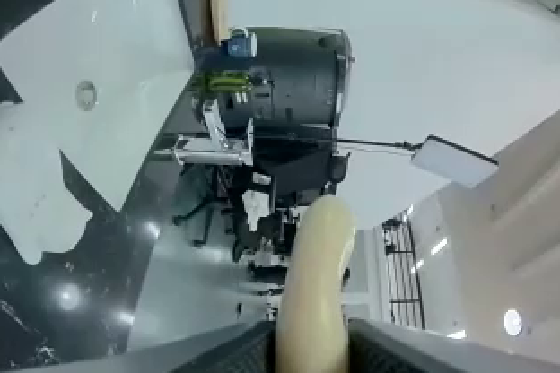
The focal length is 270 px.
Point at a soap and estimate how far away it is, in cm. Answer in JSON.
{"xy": [313, 287], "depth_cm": 10.4}
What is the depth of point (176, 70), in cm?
57.2
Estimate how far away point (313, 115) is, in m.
1.799
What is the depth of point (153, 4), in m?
0.423
